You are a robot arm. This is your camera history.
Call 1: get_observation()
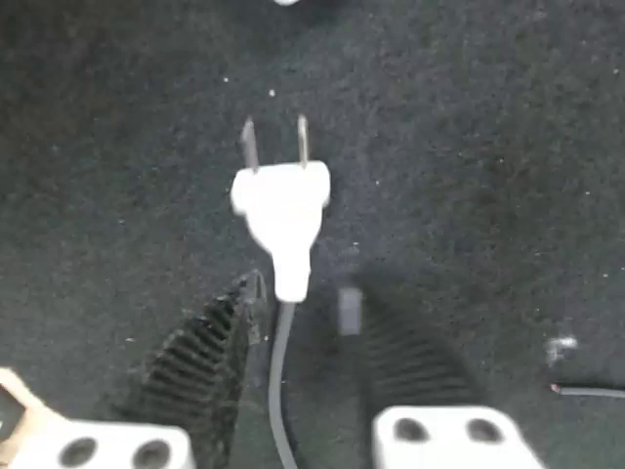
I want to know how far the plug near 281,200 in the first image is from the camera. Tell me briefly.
The depth is 0.119 meters.
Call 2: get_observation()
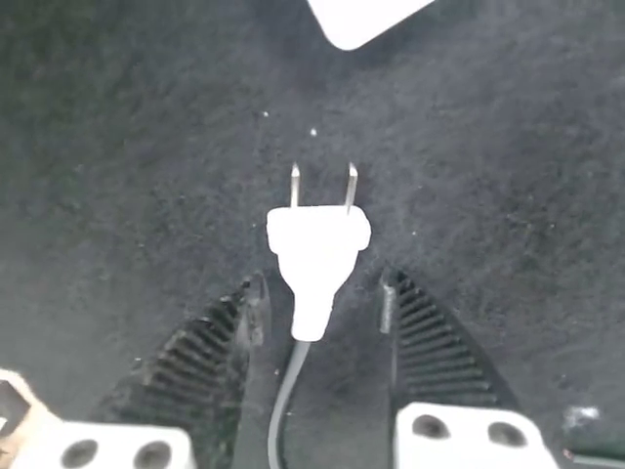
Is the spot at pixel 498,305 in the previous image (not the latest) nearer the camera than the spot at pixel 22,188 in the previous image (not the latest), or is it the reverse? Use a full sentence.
It looks like the spot at pixel 22,188 in the previous image (not the latest) is nearer.
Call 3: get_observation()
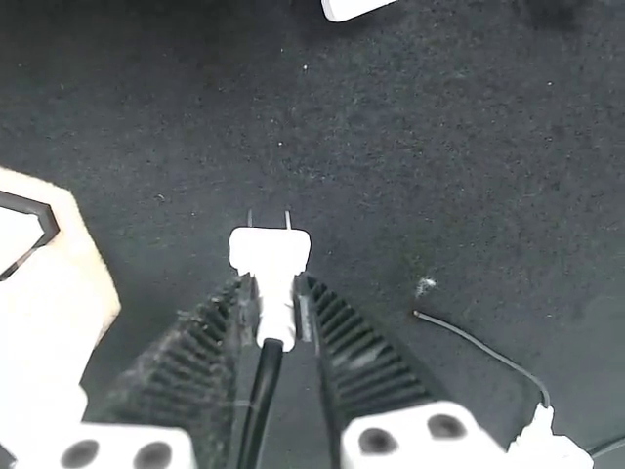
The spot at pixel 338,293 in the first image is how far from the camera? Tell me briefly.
Depth: 0.139 meters.
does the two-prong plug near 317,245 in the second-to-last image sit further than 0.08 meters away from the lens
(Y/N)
Y
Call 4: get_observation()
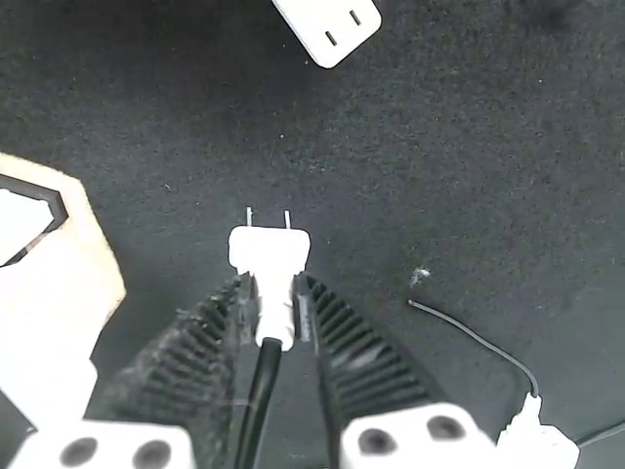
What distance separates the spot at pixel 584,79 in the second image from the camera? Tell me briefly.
Its depth is about 0.101 meters.
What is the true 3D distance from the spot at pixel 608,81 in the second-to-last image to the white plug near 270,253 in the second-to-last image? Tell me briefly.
0.195 meters or so.
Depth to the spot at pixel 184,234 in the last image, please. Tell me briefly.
Looks like 0.216 meters.
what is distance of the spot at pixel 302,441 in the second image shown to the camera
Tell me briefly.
It's about 0.150 meters away.
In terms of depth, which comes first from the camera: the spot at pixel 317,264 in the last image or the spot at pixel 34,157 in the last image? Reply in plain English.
Going with the spot at pixel 34,157 in the last image.
